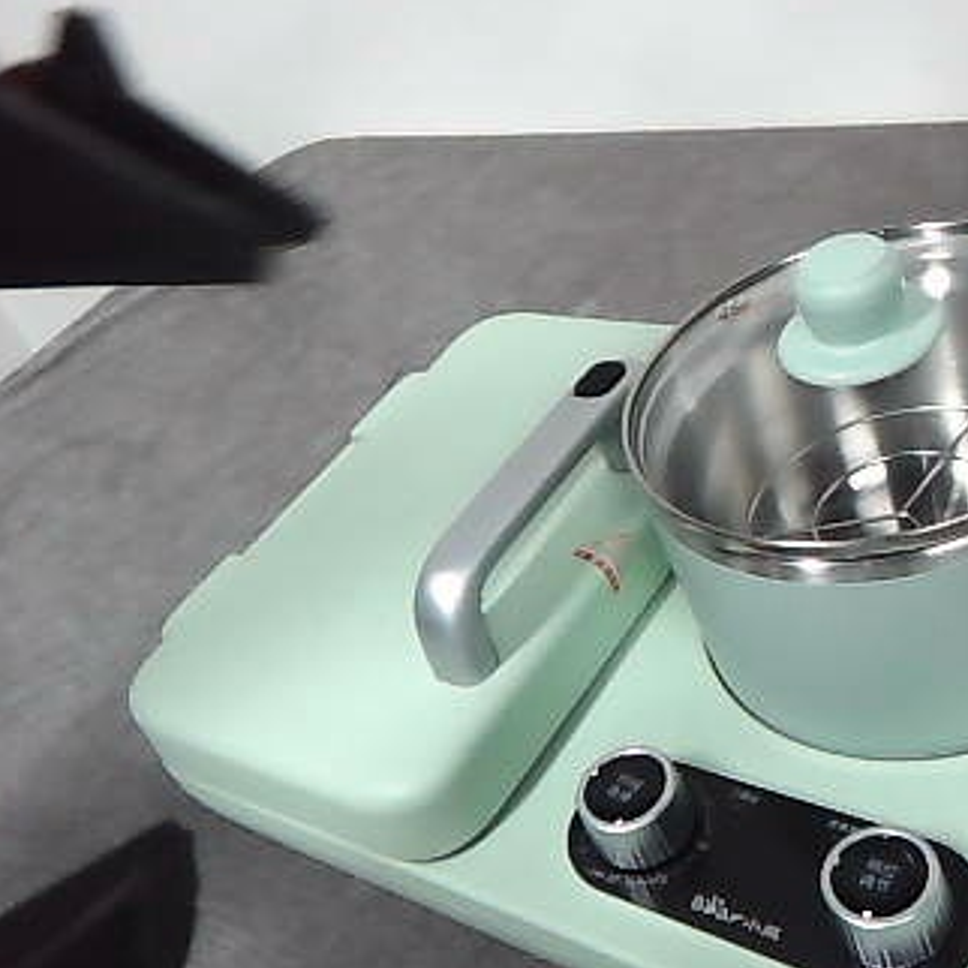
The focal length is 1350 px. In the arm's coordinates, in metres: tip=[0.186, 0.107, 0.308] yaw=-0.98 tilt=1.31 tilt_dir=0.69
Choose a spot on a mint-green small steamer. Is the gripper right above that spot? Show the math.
Mint-green small steamer: at (927, 632)
Going straight down, the gripper lands: below the picture
Error right in the picture ≈ 0.030 m
Error up in the picture ≈ 0.204 m
Picture right, in the arm's axes = (cos(yaw), sin(yaw)) = (cos(-0.98), sin(-0.98)) = (0.557, -0.830)
Picture up, in the arm's axes = (-sin(yaw), cos(yaw)) = (0.830, 0.557)
Move = error right * picture right + error up * picture up = 0.030 * (0.557, -0.830) + 0.204 * (0.830, 0.557) = (0.186, 0.089) m
Target = tip + move = (0.186, 0.107) + (0.186, 0.089) = (0.372, 0.196) m
Length of the move = sqrt(0.186^2 + 0.089^2) = 0.206 m
Lined up (within 0.02 m)? 0.206 >= 0.02, so no
